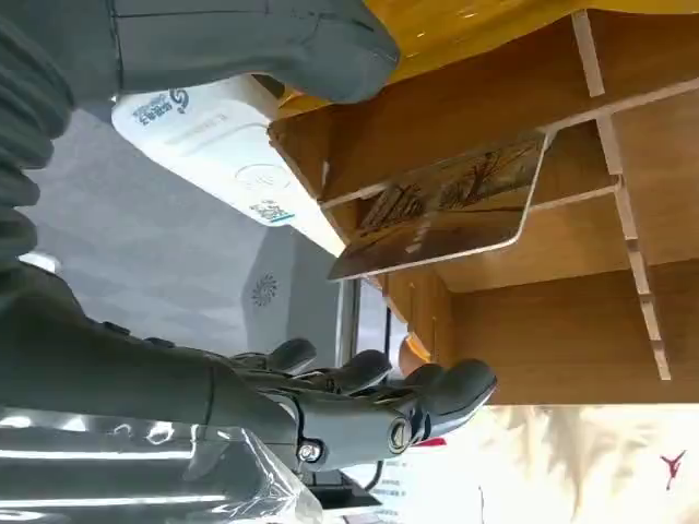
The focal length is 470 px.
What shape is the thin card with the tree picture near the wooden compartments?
It is a flat rectangle with rounded corners.
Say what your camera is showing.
A dark grey robotic hand reaches beside a wooden compartmented organizer with a thin printed card at its edge, and a white bottle-like container is nearby.
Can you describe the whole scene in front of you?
Your dark grey mechanical fingers are in the foreground, with clear plastic film at the lower left. Beyond them is a brown wooden unit with dividers, a thin picture card and a white container with printed text. There is yellow material at the top, a grey surface on the left and a pale shiny material with a small red logo at the lower right.
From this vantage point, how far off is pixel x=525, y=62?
142 mm.
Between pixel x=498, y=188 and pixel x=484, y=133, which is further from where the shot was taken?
Pixel x=484, y=133.
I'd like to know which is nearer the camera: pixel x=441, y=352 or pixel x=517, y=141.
Pixel x=517, y=141.
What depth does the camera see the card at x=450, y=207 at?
125 mm.
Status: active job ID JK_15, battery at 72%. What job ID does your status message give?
JK_15
